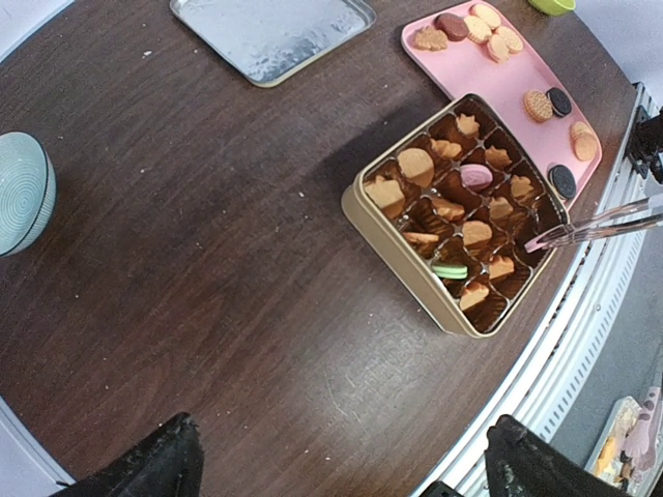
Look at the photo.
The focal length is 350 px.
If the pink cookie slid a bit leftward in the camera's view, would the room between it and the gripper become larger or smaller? Smaller.
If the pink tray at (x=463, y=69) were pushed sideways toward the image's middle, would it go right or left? Left.
